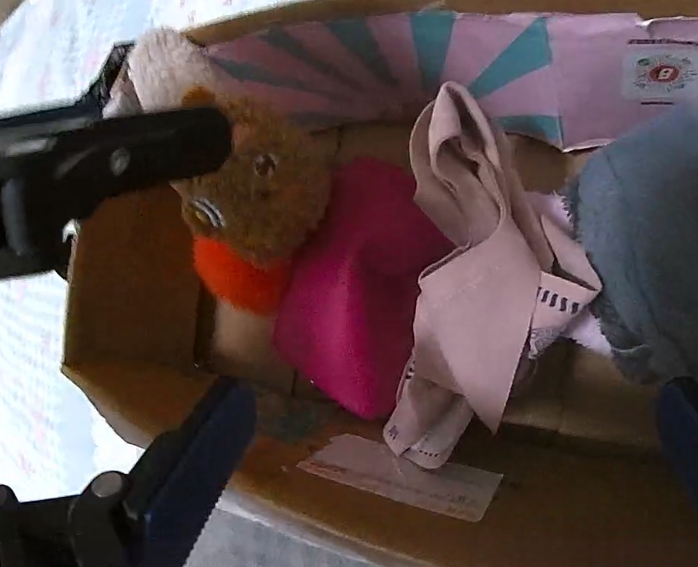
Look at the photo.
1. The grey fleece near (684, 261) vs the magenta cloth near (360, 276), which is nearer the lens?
The closer one is the grey fleece.
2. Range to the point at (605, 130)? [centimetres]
Its depth is about 14.7 cm.
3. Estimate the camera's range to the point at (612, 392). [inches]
It's 6.0 in away.
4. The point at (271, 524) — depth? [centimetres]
Depth: 11.9 cm.
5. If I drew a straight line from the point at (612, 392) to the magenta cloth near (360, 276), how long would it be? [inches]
approx 4.0 in
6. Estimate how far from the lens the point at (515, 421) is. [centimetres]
The camera is 17.0 cm from the point at (515, 421).
